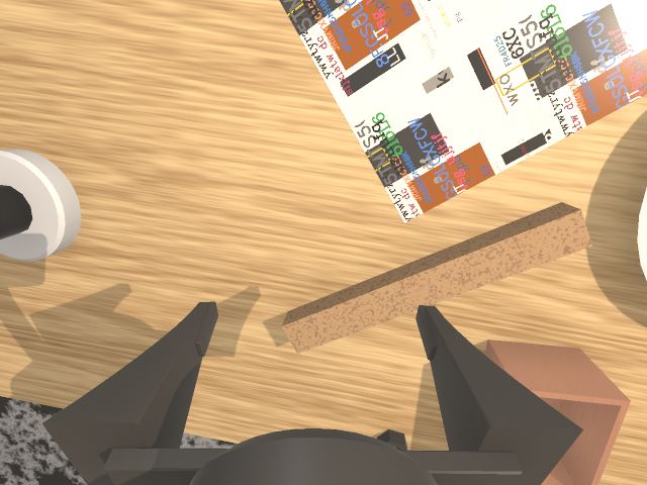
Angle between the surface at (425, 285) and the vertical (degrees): 90 deg
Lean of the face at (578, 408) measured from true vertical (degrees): 0 deg
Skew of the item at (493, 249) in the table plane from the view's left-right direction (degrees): 26 deg
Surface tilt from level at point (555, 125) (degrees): 0 deg
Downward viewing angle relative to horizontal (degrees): 71 deg
